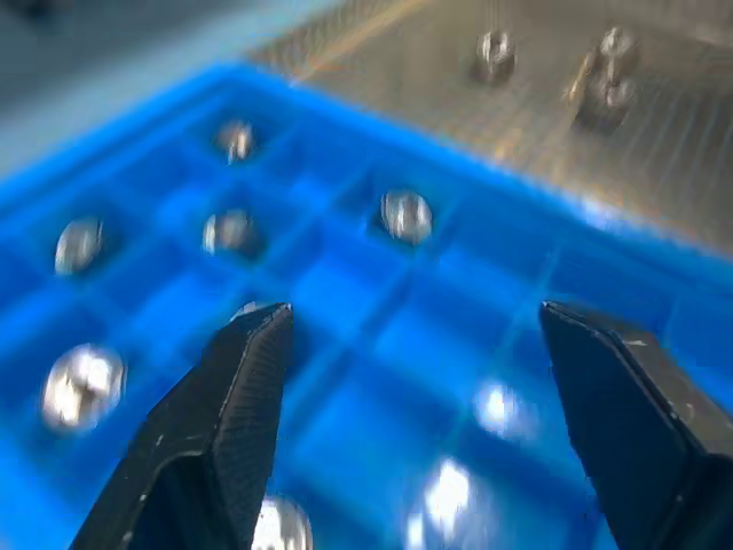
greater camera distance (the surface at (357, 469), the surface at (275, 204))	the surface at (275, 204)
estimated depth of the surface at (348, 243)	23.0 centimetres
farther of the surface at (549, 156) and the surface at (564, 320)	the surface at (549, 156)
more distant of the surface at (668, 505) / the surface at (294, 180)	the surface at (294, 180)
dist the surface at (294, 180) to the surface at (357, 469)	17.1 centimetres
